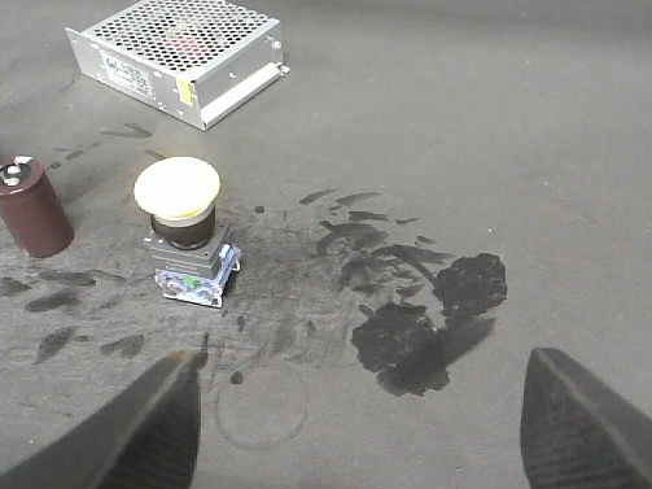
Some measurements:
lateral move to align with the maroon capacitor:
left 0.175 m
the maroon capacitor offset from the fingertips along pointing direction:
0.222 m
